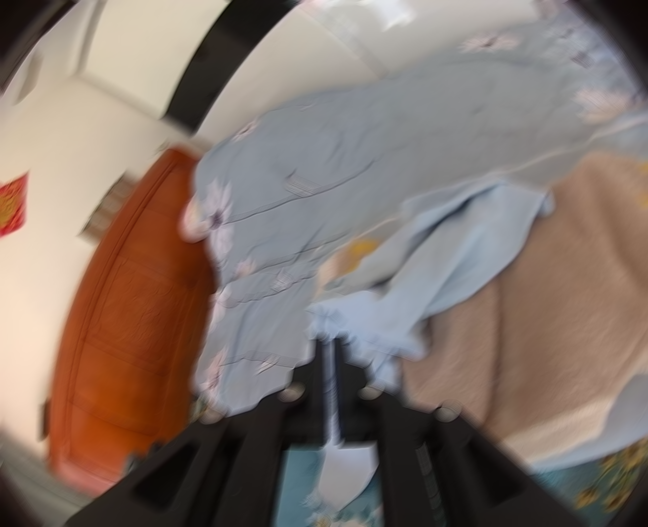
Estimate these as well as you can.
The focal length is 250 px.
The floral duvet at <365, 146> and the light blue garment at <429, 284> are 20.8 inches apart.
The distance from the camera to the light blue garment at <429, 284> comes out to 7.3 inches.
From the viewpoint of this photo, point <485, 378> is 6.4 inches away.
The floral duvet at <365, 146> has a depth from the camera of 22.8 inches.
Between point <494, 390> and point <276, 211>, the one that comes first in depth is point <494, 390>.
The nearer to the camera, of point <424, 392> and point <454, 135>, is point <424, 392>.
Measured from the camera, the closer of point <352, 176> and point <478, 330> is point <478, 330>.
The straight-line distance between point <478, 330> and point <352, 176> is 19.9 inches.
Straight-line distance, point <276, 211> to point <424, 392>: 21.5 inches.
